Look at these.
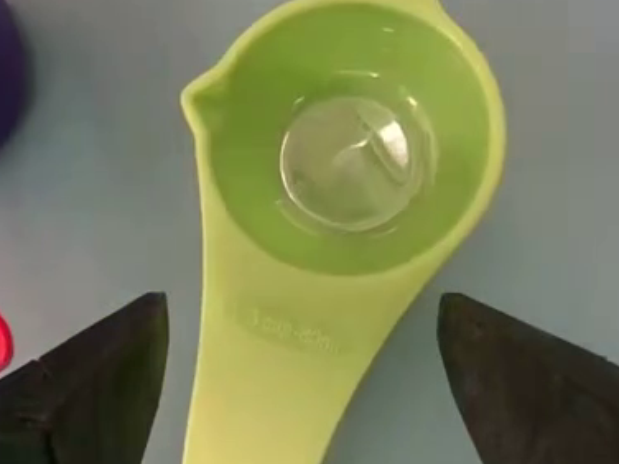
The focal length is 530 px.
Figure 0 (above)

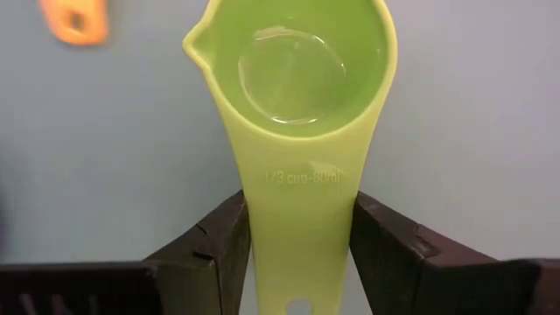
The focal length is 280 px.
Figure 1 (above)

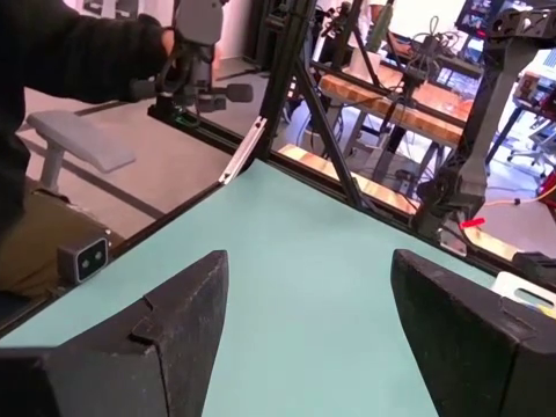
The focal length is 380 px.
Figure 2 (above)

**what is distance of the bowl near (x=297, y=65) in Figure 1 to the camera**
0.121m

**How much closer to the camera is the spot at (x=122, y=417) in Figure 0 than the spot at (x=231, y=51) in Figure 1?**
0.032m

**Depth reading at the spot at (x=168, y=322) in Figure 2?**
0.066m

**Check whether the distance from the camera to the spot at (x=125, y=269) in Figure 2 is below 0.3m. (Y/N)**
N

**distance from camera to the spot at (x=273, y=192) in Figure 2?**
0.735m

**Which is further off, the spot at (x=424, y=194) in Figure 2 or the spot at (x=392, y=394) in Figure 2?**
the spot at (x=424, y=194) in Figure 2

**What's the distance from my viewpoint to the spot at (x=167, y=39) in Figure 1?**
0.175m

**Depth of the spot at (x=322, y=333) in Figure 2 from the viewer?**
0.478m

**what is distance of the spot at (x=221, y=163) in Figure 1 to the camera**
0.166m

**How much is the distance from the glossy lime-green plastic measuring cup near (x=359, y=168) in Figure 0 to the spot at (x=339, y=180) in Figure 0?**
0.006m

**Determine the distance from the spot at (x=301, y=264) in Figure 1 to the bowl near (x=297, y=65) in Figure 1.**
0.080m

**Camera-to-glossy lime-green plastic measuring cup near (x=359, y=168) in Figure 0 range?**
0.143m

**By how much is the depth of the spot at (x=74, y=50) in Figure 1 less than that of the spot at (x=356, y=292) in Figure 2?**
0.381m

